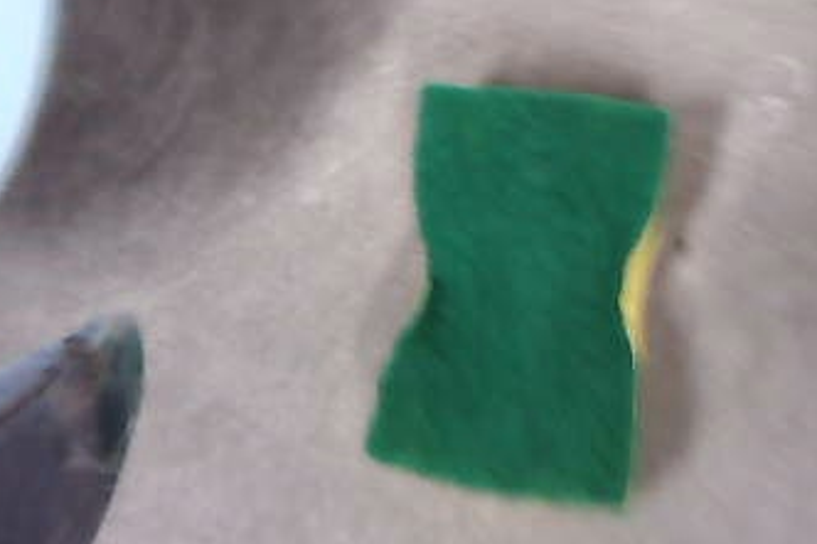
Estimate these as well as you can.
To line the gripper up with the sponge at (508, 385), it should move 0.5 cm left and 8.2 cm down.
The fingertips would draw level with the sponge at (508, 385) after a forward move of 11.1 cm.
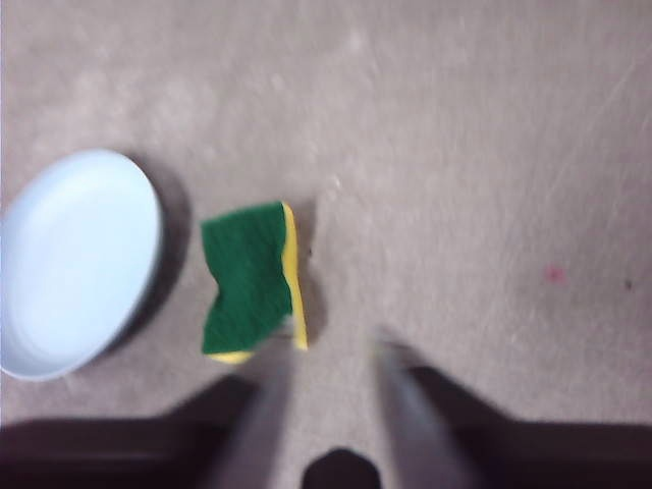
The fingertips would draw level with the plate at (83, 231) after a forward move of 27.3 cm.
